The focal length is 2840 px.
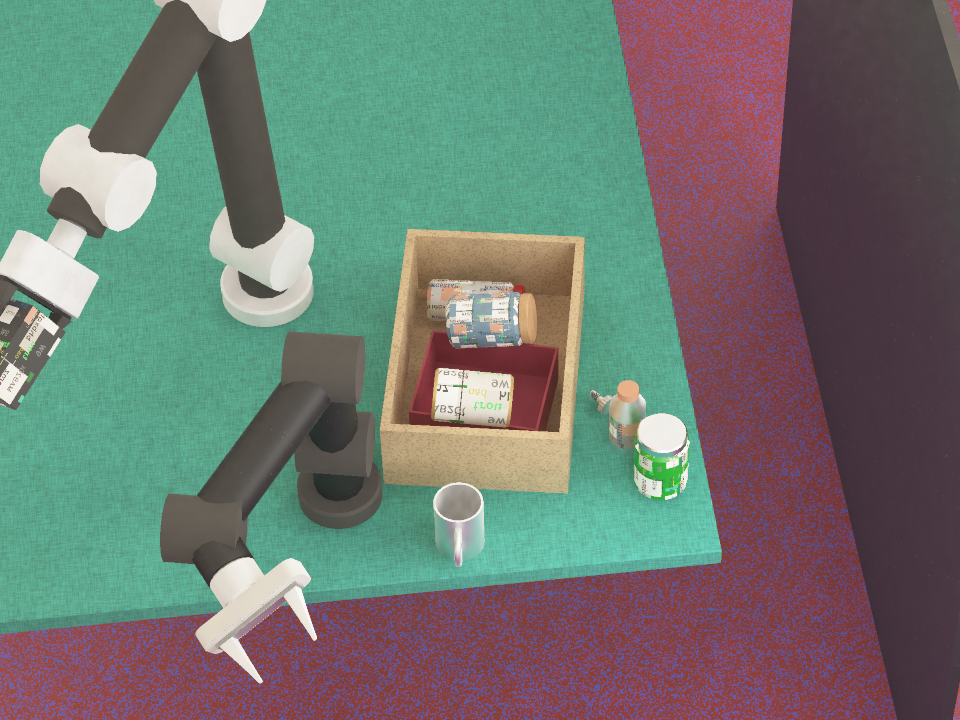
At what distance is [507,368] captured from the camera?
13.518ft

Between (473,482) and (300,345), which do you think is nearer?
(300,345)

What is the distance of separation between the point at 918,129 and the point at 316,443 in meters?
0.973

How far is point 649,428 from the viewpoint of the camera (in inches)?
154.27

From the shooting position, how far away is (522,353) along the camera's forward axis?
408.8 cm

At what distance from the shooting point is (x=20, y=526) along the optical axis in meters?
3.973

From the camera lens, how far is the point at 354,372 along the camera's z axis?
369.2cm

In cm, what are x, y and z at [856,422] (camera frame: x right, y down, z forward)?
(63.0, 10.5, 475.2)

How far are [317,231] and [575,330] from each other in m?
0.510

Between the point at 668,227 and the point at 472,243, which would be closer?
the point at 472,243

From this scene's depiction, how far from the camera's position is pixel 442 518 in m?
3.854

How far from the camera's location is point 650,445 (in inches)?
153.51

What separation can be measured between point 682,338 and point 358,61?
0.944 metres

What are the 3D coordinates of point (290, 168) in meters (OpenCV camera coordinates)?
(-0.294, -0.298, 4.412)

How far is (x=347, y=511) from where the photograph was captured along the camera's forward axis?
12.901ft

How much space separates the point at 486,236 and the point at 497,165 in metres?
0.288

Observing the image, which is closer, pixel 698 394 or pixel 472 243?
pixel 472 243
